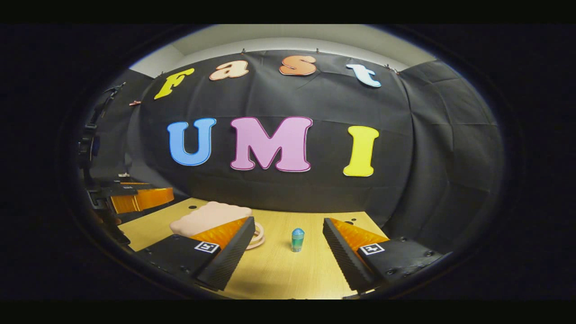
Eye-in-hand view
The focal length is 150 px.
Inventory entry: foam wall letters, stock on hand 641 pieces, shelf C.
Q1. Give me the depth of the little blue-green skin care bottle at <298, 239>. In m, please. No need to be exact. Just the number.
A1. 0.39

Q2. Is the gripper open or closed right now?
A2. The gripper is open.

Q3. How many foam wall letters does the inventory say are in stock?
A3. The inventory lists 641 pieces in stock.

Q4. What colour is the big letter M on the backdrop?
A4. Pinkish purple

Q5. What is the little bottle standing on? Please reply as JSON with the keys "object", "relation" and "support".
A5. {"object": "little bottle", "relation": "on", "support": "table"}

Q6. Would the surface at <368, 109> be more than 1 meter from the camera in this shot?
A6. no

